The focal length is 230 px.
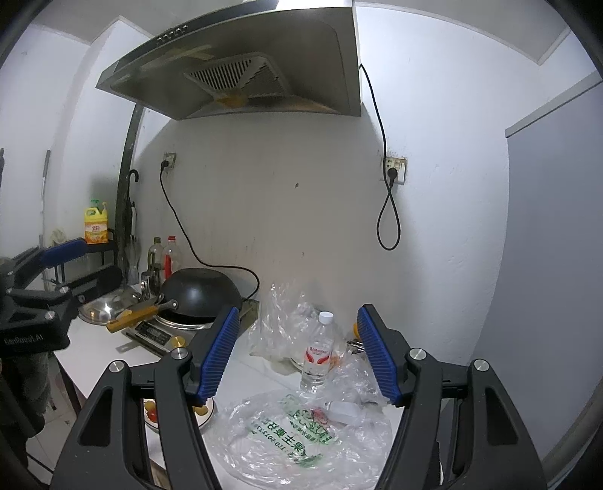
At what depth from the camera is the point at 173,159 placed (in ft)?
3.131

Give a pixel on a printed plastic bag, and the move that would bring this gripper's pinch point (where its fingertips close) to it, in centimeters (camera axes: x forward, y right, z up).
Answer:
(302,437), offset (22.7, 0.7, -35.6)

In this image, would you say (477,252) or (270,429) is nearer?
(270,429)

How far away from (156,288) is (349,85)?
3.443 ft

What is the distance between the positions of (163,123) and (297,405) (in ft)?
4.451

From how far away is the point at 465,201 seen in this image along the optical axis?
66.1cm

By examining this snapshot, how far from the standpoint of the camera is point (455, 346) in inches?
27.64

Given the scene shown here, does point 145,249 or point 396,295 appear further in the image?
point 145,249

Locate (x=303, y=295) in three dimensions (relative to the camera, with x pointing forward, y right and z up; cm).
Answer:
(68.4, 1.6, -14.7)

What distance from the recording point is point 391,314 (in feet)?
2.517

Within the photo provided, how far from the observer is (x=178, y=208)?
3.157ft

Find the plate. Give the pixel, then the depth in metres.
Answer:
(205, 417), 0.355 metres

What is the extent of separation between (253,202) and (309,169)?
247 mm

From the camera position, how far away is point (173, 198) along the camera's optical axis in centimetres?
96.8

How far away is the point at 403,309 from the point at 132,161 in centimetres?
153.0

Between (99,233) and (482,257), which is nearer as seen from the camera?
(482,257)

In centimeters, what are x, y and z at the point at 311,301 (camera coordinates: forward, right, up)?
(83.8, 4.8, -20.3)

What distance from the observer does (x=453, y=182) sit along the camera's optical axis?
667mm

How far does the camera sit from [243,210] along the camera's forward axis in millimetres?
878
